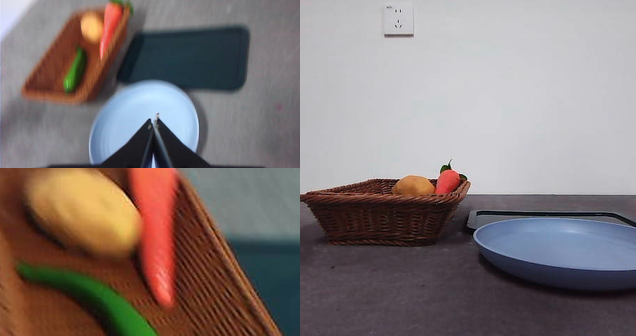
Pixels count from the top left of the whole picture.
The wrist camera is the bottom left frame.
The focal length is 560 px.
the yellow-tan potato at [85, 208] width across (mm):
95
the green pepper at [114, 325] ↔ the carrot at [155, 213] distance (mm):
118
the green pepper at [114, 325] z distance from camera (mm):
408
